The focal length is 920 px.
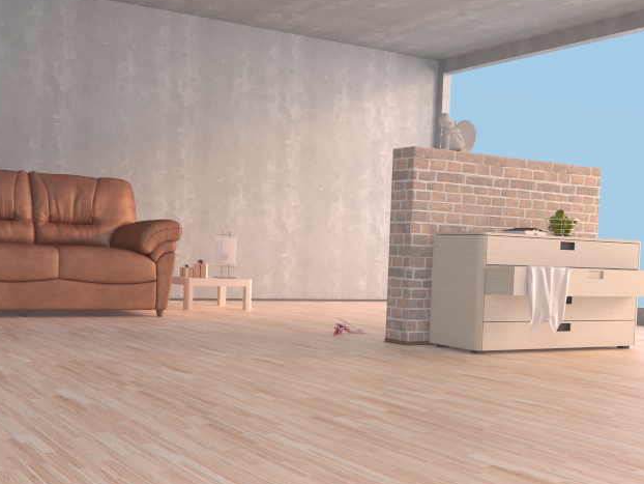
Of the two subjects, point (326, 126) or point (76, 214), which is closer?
point (76, 214)

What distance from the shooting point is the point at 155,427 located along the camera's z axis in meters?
2.45

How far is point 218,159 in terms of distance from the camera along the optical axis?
828 centimetres

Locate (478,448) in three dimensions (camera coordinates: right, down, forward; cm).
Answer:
(40, 53, 231)

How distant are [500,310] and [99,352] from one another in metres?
1.96

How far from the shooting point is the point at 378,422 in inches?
103

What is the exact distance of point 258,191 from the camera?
8.48 meters

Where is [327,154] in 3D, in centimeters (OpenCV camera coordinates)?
(6, -83, 884)

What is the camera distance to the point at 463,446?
233 centimetres

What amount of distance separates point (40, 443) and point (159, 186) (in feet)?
19.4

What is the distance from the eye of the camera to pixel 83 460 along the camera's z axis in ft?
6.74

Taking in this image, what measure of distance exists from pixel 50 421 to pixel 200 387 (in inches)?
29.7

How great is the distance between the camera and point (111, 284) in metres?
6.03

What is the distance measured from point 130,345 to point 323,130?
4.77 metres

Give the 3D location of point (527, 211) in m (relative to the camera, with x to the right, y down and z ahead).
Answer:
(1.19, -0.17, 5.28)

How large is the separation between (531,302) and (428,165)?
98 cm

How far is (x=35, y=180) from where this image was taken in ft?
21.5

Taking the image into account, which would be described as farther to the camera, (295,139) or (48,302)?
(295,139)

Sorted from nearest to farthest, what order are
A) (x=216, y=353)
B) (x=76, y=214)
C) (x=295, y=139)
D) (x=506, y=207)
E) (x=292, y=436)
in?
(x=292, y=436), (x=216, y=353), (x=506, y=207), (x=76, y=214), (x=295, y=139)

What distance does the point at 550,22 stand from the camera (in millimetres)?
7746

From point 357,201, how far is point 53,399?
20.9 ft

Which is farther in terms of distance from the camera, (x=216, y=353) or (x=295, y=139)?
(x=295, y=139)

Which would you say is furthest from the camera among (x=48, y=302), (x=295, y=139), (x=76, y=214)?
(x=295, y=139)
